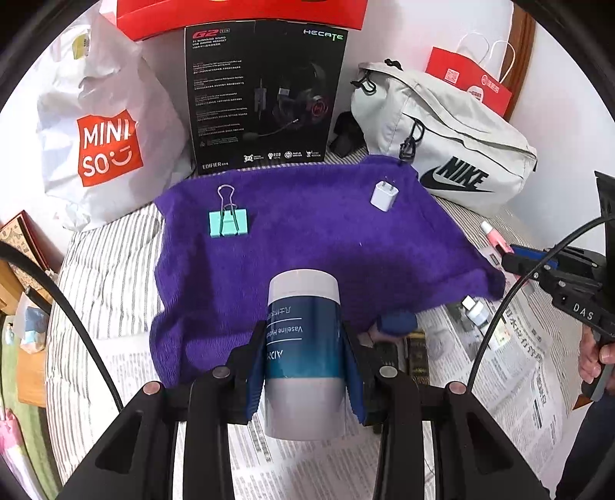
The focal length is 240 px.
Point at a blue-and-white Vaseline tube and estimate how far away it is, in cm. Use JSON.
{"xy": [304, 367], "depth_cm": 8.5}
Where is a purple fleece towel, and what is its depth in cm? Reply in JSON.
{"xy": [310, 215], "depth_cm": 27.7}
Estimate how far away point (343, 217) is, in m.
0.28
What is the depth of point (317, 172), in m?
0.29
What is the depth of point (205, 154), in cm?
29.3
